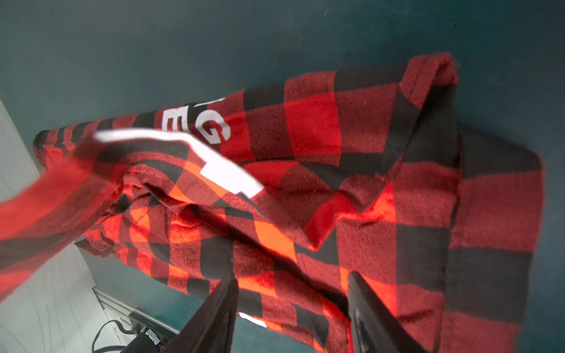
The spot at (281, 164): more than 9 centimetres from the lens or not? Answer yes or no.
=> yes
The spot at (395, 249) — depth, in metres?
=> Around 0.13 metres.
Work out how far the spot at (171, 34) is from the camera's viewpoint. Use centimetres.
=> Maybe 18 centimetres.
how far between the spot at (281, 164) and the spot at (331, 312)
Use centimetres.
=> About 12 centimetres.
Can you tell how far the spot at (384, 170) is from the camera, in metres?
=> Roughly 0.12 metres.
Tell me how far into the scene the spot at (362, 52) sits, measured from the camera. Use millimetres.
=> 117 millimetres, roughly.
